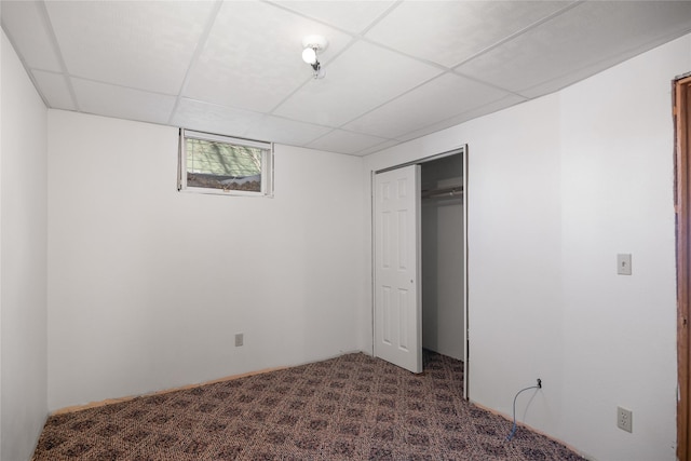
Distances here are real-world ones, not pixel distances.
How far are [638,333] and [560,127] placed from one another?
1.30 meters

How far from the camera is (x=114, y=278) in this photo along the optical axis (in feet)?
9.38

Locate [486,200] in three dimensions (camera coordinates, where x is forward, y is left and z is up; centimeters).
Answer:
(279, -111, 24)

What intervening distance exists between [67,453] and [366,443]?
1855mm

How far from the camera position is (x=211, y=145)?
11.0ft

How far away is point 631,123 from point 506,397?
1.99 meters

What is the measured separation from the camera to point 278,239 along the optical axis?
3.65m

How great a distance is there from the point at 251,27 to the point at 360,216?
2.76 m

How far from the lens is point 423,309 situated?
438cm

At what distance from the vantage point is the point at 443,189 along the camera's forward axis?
379 cm

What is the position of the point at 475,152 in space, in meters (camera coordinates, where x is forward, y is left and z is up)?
(2.88, -1.06, 0.63)

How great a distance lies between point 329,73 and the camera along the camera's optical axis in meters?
2.08

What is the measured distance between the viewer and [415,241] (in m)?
3.52

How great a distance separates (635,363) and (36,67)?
370cm

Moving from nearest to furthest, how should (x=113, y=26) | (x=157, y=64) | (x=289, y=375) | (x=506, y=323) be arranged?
(x=113, y=26), (x=157, y=64), (x=506, y=323), (x=289, y=375)

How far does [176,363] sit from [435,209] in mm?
3126

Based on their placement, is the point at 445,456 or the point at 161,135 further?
the point at 161,135

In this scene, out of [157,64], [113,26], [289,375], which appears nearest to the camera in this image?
[113,26]

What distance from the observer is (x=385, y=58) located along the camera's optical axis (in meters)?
1.90

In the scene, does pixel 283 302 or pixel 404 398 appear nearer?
pixel 404 398

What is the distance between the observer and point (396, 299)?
3.75m

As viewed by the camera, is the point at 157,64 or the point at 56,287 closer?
the point at 157,64

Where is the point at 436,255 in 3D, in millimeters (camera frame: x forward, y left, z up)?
(4215, -1087, -296)
